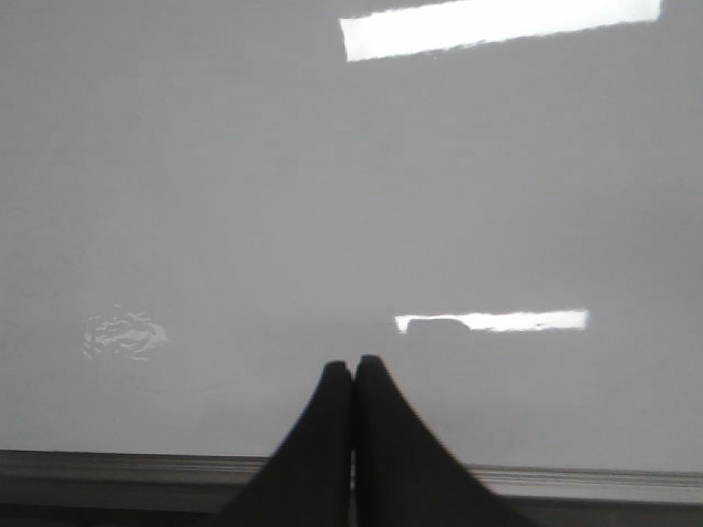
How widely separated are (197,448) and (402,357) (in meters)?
0.155

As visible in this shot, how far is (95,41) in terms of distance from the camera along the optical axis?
0.421 m

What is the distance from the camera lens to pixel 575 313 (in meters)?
0.343

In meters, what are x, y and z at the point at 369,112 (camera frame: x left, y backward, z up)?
(-0.012, -0.376, 0.105)

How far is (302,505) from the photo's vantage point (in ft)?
0.218

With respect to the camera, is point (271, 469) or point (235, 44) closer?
point (271, 469)

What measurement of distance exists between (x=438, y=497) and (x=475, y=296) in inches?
11.65

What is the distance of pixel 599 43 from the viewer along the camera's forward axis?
351mm

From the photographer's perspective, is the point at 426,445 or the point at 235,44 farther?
the point at 235,44

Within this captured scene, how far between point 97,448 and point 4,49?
322 mm

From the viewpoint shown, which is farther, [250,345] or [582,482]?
[250,345]

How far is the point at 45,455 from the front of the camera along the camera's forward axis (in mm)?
395

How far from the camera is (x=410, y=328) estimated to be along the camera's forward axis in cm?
36.0

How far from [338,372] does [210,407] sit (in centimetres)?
29.8

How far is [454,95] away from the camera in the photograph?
1.200 ft

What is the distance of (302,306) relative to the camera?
0.374 m

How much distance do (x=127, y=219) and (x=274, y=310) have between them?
131 mm

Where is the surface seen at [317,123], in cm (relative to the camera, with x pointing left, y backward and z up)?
(2.4, -38.3, 9.9)

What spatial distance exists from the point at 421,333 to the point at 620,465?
14.2cm

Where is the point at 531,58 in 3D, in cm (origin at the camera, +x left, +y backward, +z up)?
(-12.0, -35.8, 13.6)

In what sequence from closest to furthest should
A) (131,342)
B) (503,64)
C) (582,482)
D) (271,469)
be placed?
1. (271,469)
2. (582,482)
3. (503,64)
4. (131,342)

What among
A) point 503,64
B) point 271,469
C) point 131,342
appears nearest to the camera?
point 271,469

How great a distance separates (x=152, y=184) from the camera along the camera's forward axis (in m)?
0.401
